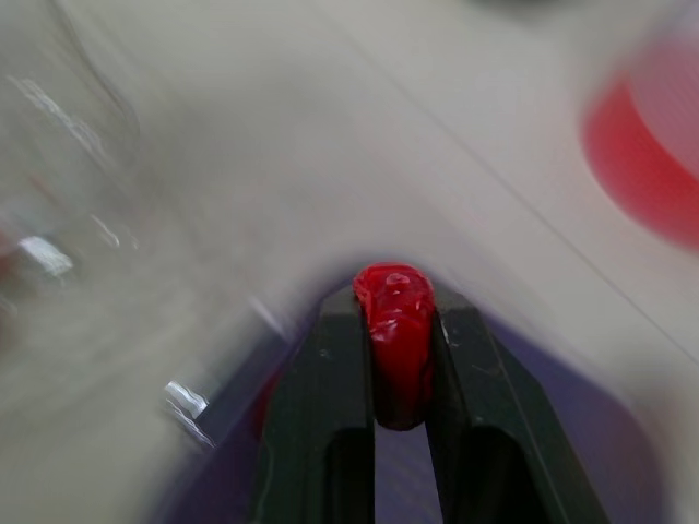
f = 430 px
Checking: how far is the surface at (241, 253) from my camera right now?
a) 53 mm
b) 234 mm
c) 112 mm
b)
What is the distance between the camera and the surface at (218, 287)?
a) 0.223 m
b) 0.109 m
a)
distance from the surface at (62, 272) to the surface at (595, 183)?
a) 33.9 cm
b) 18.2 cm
a)
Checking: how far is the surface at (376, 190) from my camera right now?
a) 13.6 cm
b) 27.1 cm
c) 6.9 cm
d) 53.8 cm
b)
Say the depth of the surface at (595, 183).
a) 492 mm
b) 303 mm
b)
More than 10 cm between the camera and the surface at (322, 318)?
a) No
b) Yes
a)
